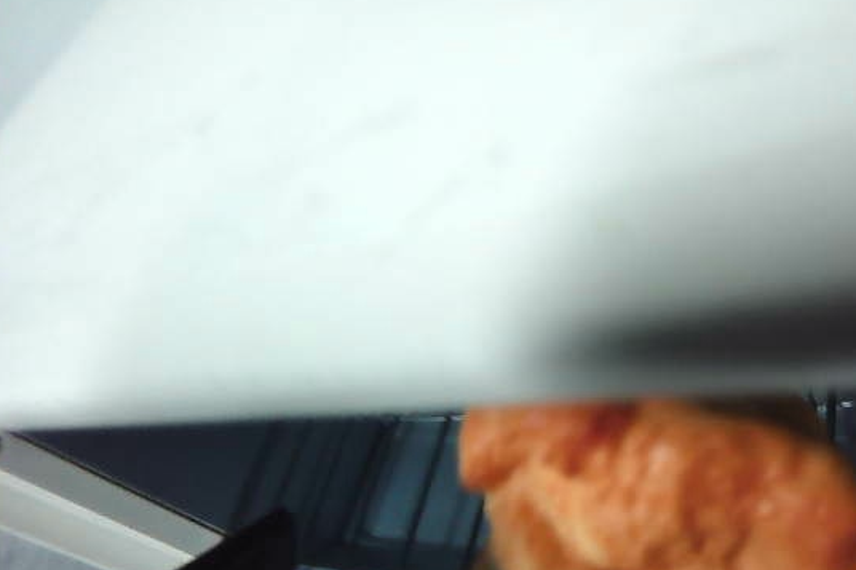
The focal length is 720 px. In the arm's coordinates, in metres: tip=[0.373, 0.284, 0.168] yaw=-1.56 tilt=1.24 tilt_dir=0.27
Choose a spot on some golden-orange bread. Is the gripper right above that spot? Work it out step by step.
Golden-orange bread: pixel (666, 534)
Spot straight below the gripper: (513, 529)
Error right in the picture ≈ 0.037 m
Error up in the picture ≈ -0.026 m
Picture right, in the arm's axes = (cos(yaw), sin(yaw)) = (cos(-1.56), sin(-1.56)) = (0.011, -1.000)
Picture up, in the arm's axes = (-sin(yaw), cos(yaw)) = (1.000, 0.011)
Move = error right * picture right + error up * picture up = 0.037 * (0.011, -1.000) + (-0.026) * (1.000, 0.011) = (-0.026, -0.037) m
Goal = tip + move = (0.373, 0.284) + (-0.026, -0.037) = (0.347, 0.247) m
Distance to move = sqrt((-0.026)^2 + (-0.037)^2) = 0.045 m
Lined up (within 0.02 m)? 0.045 >= 0.02, so no
